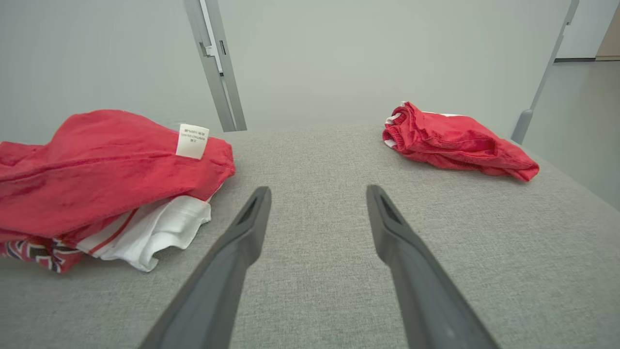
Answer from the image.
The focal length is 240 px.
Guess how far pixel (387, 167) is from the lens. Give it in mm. 311
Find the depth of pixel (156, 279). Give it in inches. 7.9
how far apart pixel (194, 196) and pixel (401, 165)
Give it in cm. 24.7
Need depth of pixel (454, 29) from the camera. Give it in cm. 64.1
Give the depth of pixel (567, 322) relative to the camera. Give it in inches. 6.1
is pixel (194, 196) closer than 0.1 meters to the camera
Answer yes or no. No.
